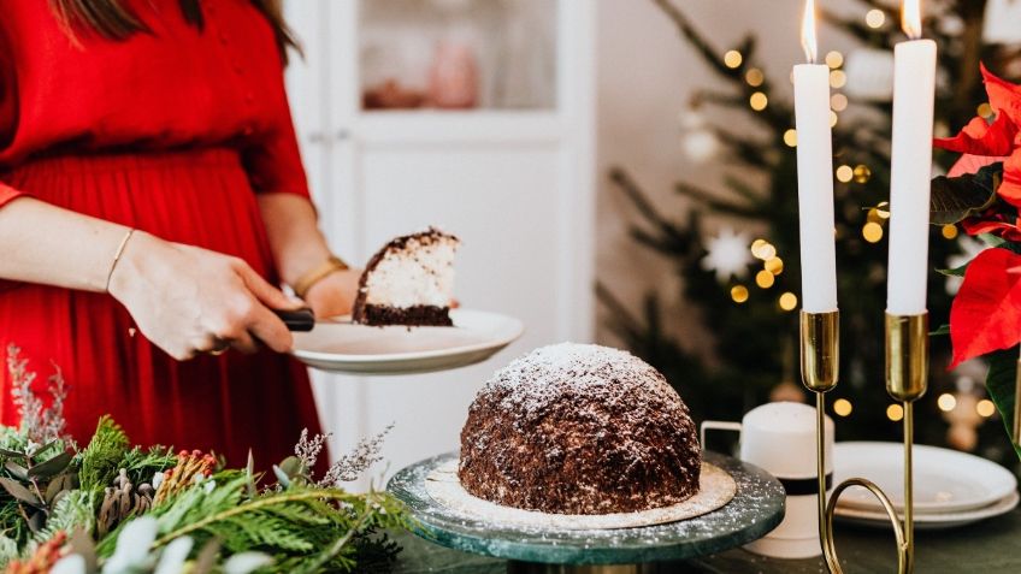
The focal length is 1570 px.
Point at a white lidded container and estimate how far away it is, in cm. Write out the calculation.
Position in the image: (791, 467)
Edges: (775, 403), (801, 557)
Apparent span = sqrt((801 - 775)^2 + (557 - 403)^2) = 156 px
Real span ≈ 13.2 cm
Depth = focal length * real span / apparent span = 1570 * 13.2 / 156 = 132.8 cm
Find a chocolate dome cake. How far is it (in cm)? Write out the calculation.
Position in the image: (580, 435)
Edges: (462, 430), (696, 439)
Apparent span = sqrt((696 - 462)^2 + (439 - 430)^2) = 234 px
Real span ≈ 18.4 cm
Depth = focal length * real span / apparent span = 1570 * 18.4 / 234 = 123.5 cm
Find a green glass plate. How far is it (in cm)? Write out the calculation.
Position in the image: (600, 543)
Edges: (415, 528), (780, 518)
Apparent span = sqrt((780 - 415)^2 + (528 - 518)^2) = 365 px
Real span ≈ 26.7 cm
Depth = focal length * real span / apparent span = 1570 * 26.7 / 365 = 114.8 cm
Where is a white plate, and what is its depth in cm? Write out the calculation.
Position in the image: (405, 345)
Edges: (294, 353), (523, 331)
Apparent span = sqrt((523 - 294)^2 + (353 - 331)^2) = 230 px
Real span ≈ 22.1 cm
Depth = focal length * real span / apparent span = 1570 * 22.1 / 230 = 150.9 cm
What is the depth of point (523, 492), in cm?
122.2
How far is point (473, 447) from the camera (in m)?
1.266
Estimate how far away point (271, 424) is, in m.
1.581
